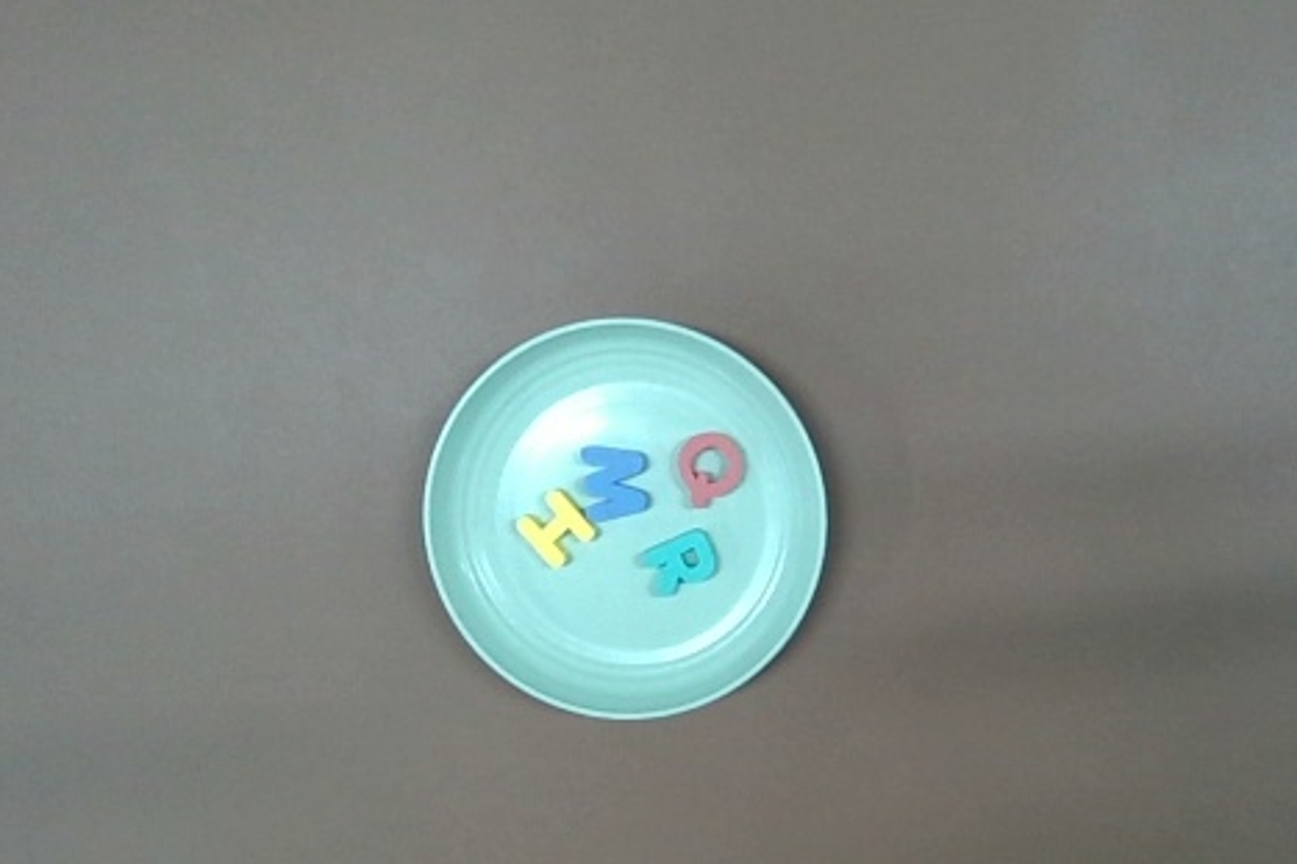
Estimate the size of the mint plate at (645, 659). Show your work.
True span: about 20.2 cm
Edges: (423, 519), (829, 519)
Span in pixels = 829 - 423 = 406 px
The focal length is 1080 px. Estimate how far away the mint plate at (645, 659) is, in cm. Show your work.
Distance from the camera = focal length * true span / span in pixels = 1080 * 20.2 / 406 = 53.7 cm
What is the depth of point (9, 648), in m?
0.57
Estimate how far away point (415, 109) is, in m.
0.53
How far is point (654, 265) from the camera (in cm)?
53.9
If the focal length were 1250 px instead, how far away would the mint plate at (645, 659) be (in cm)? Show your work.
Distance from the camera = focal length * true span / span in pixels = 1250 * 20.2 / 406 = 62.2 cm
